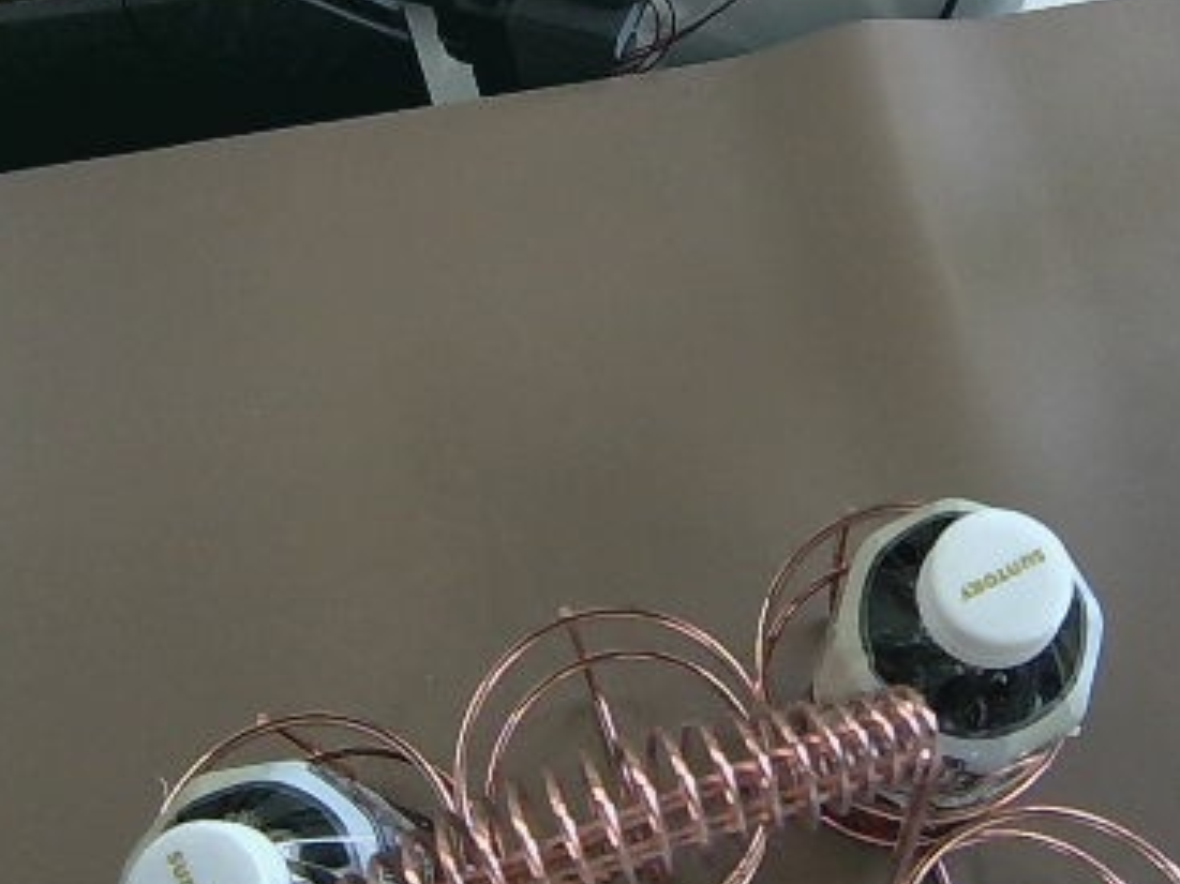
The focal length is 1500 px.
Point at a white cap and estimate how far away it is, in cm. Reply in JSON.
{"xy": [998, 573], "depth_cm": 30.8}
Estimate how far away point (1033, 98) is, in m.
0.612
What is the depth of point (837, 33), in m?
0.628
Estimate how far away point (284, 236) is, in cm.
60.3
